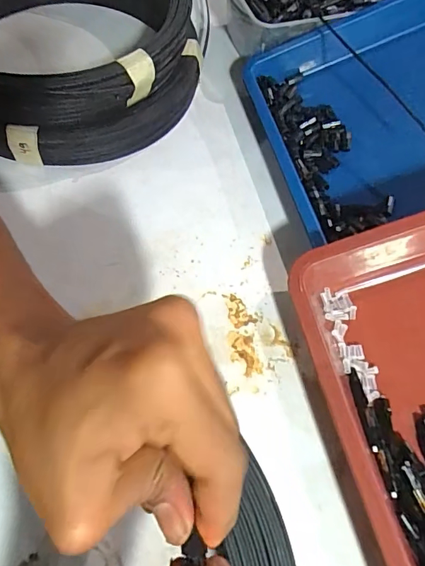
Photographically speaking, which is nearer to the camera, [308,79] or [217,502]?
[217,502]

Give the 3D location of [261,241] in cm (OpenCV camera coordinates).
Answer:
(4.2, -3.7, 37.9)

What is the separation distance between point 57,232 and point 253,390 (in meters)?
0.199

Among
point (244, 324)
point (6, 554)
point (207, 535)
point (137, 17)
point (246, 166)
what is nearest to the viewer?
point (207, 535)

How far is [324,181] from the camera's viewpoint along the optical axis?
1.307 ft

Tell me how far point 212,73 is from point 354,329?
30.5 centimetres

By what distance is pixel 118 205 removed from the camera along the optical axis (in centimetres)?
36.9

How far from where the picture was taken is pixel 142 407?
0.475 ft

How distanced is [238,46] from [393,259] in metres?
0.299

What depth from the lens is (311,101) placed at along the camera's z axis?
0.429m

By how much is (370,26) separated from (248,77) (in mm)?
125

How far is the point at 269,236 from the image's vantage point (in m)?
0.382

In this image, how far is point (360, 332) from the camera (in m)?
0.349

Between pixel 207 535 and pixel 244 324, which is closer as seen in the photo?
pixel 207 535

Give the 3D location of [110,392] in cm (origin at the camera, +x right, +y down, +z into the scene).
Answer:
(-3.4, 3.6, 14.7)

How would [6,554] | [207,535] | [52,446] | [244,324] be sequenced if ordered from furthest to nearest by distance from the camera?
1. [244,324]
2. [6,554]
3. [207,535]
4. [52,446]

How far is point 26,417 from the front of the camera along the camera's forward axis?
160 mm

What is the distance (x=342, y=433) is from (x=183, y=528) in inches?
5.95

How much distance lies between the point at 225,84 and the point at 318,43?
99 mm

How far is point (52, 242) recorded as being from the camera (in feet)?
1.152

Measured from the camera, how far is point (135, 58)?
0.328 metres

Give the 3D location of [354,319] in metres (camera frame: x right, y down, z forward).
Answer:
(0.108, 0.027, 0.353)

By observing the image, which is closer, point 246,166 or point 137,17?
point 246,166
